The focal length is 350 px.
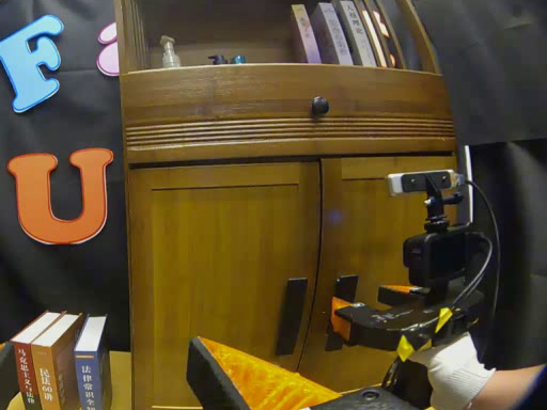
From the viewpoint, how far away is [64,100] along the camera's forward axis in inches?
32.34

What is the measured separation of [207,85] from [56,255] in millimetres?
757

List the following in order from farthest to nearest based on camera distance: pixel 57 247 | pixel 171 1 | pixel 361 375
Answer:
pixel 57 247 → pixel 171 1 → pixel 361 375

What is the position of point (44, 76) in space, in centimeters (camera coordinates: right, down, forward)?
(-65.1, -46.2, 79.2)

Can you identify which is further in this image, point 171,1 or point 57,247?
point 57,247

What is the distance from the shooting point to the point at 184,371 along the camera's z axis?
1.665ft

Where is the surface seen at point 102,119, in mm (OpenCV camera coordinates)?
(-477, -289, 862)

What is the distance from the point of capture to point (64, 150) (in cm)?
83.4

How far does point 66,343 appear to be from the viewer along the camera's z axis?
493 mm

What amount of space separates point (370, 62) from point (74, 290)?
3.561 ft

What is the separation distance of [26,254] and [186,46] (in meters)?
0.847

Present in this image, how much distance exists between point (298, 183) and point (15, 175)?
82.9 cm

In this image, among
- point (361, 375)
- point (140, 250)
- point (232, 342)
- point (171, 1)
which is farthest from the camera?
point (171, 1)

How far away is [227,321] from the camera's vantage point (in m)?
0.509

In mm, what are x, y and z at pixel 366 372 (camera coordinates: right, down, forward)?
(230, 356, 600)

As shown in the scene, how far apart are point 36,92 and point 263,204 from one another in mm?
824

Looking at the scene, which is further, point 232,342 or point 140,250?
point 232,342

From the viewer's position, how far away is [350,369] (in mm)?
587

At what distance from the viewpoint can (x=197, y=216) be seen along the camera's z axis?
47.5cm

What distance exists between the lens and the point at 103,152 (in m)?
0.861

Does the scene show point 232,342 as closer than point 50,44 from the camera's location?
Yes

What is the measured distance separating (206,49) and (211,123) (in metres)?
0.500

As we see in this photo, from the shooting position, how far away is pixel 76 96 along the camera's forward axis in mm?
832
